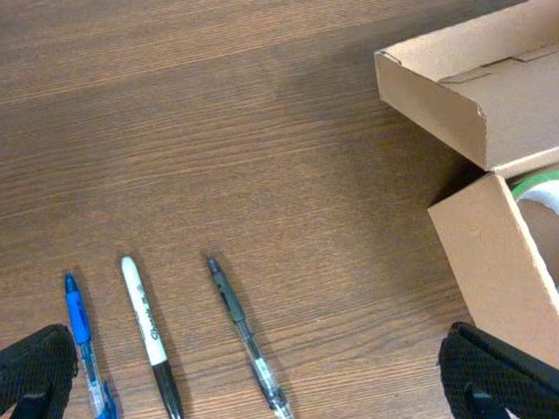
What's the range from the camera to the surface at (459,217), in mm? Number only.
263
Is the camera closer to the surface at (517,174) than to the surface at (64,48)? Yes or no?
Yes
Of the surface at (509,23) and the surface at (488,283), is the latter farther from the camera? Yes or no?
No
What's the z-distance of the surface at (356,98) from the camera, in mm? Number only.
328
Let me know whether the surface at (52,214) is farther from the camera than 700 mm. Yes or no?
No
